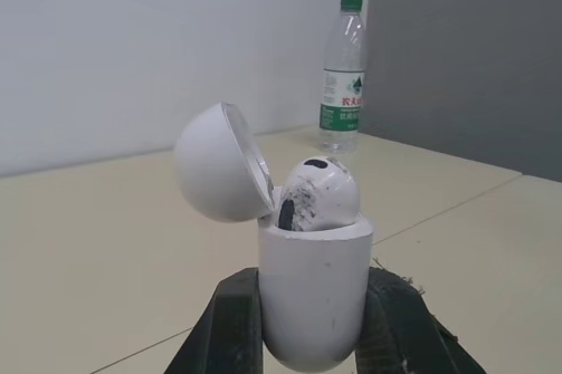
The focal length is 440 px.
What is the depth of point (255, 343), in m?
0.068
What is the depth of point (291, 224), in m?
0.075
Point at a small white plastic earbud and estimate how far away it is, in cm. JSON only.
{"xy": [321, 191], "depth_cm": 7.4}
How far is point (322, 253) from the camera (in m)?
0.073
